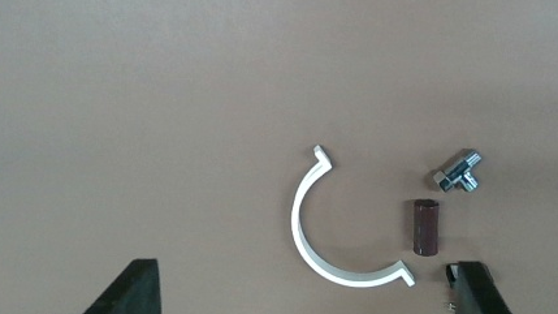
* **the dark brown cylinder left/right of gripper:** Right
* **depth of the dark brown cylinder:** 58.5 centimeters
